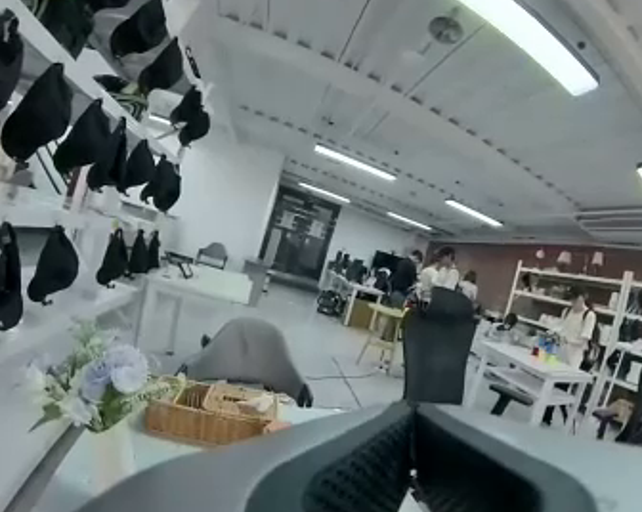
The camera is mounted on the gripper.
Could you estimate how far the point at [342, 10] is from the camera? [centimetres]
189.8cm
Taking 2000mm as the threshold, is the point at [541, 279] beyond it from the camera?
yes
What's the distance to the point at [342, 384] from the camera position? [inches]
107.4in
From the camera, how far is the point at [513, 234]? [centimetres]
432.2cm
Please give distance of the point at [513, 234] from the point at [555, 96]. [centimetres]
319.4cm
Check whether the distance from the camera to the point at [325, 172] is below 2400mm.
no
